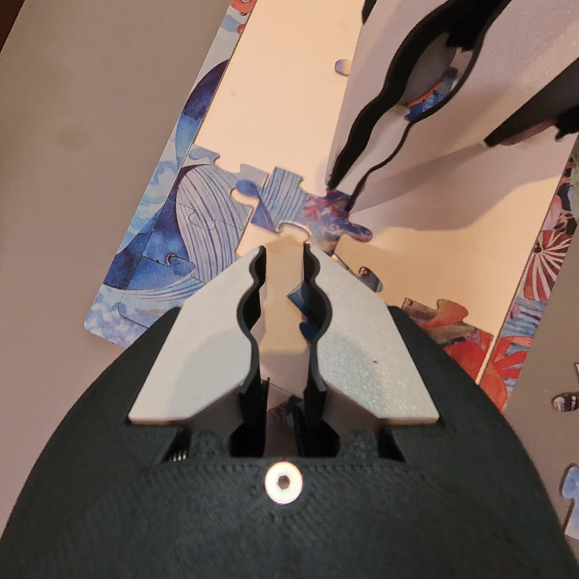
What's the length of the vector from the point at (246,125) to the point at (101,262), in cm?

Approximately 11 centimeters.

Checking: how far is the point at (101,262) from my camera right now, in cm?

About 16 centimeters.

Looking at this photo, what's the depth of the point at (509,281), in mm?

The camera is 151 millimeters from the point at (509,281).

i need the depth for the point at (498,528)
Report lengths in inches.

2 inches from the camera.

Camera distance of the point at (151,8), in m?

0.16 meters.

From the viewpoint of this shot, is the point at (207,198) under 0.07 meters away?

No.

